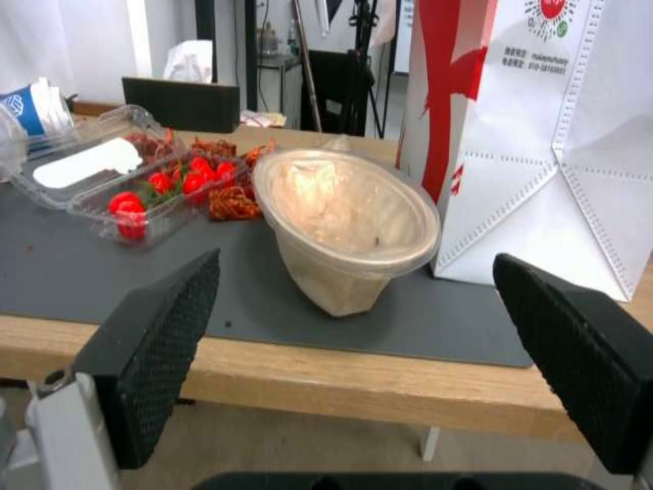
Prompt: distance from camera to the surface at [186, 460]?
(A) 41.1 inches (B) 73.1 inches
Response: (A)

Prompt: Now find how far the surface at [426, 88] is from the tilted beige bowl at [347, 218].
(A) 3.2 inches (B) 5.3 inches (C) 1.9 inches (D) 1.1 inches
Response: (B)

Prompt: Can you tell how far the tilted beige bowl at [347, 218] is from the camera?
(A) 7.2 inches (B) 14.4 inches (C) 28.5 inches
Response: (B)

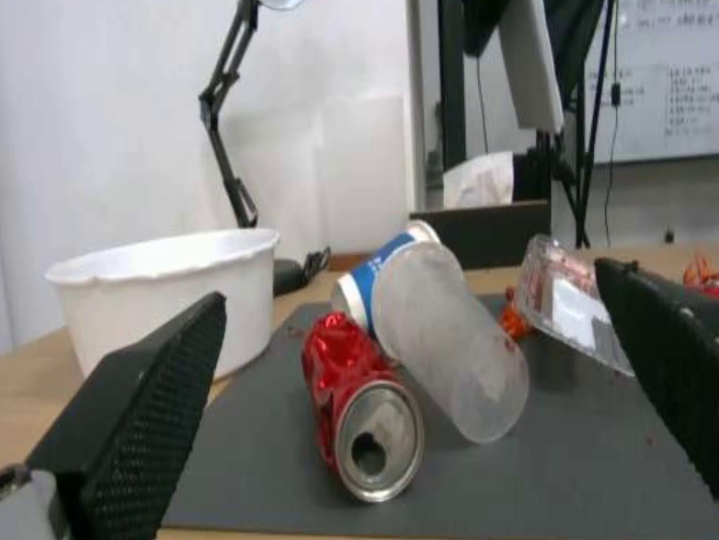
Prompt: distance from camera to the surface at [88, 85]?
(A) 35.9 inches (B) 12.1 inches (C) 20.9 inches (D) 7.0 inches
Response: (A)

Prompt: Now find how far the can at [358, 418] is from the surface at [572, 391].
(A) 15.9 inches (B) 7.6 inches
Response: (B)

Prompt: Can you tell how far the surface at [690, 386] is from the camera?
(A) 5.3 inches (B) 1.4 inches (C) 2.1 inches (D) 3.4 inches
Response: (D)

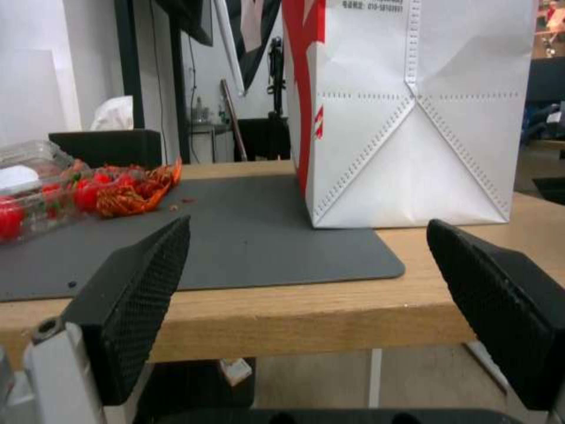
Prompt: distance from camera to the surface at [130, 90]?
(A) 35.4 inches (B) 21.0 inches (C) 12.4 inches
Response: (A)

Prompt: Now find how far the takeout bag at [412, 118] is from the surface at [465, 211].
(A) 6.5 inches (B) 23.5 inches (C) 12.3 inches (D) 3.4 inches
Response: (D)

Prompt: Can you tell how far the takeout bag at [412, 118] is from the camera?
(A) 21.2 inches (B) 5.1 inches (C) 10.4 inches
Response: (C)

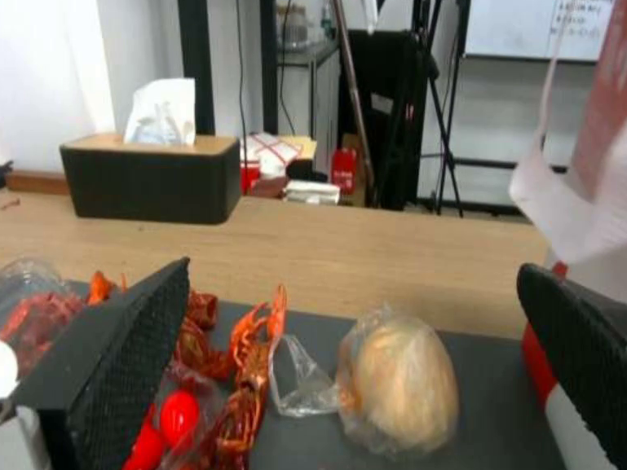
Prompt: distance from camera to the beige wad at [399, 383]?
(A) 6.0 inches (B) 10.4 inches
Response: (B)

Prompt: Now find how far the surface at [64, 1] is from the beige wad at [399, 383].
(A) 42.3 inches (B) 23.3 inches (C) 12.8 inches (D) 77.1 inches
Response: (B)

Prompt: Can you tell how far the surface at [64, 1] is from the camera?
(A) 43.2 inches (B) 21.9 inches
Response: (B)

